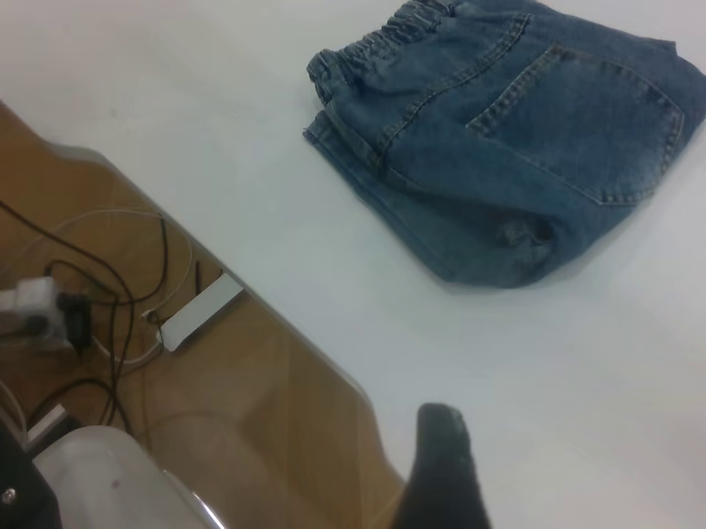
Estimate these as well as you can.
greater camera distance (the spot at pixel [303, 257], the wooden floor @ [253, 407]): The wooden floor @ [253, 407].
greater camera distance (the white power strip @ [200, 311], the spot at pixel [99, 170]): The white power strip @ [200, 311].
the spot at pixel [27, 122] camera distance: 59.5 cm.
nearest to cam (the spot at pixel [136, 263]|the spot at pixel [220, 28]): The spot at pixel [220, 28].
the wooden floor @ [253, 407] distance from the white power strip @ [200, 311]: 26.9 cm.
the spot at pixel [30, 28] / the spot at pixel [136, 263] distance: 109.1 cm.
